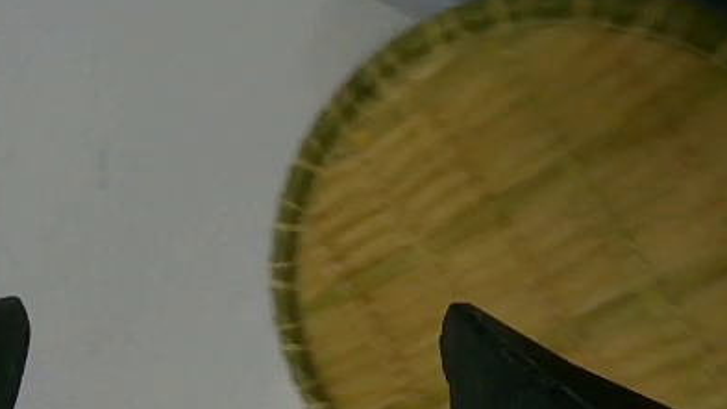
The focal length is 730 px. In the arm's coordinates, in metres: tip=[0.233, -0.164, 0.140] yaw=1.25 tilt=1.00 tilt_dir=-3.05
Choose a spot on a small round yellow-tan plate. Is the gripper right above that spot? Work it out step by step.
Small round yellow-tan plate: at (576, 250)
Where the gripper would land: (425, 282)
Offset right in the picture ≈ 0.048 m
Offset up in the picture ≈ 0.012 m
Picture right, in the arm's axes = (cos(yaw), sin(yaw)) = (cos(1.25), sin(1.25)) = (0.315, 0.949)
Picture up, in the arm's axes = (-sin(yaw), cos(yaw)) = (-0.949, 0.315)
Move = offset right × picture right + offset up × picture up = 0.048 × (0.315, 0.949) + 0.012 × (-0.949, 0.315) = (0.004, 0.049) m
Goal = tip + move = (0.233, -0.164) + (0.004, 0.049) = (0.237, -0.115) m
Distance to move = √(0.004² + 0.049²) = 0.049 m
Lined up (within 0.02 m)? 0.049 ≥ 0.02, so no
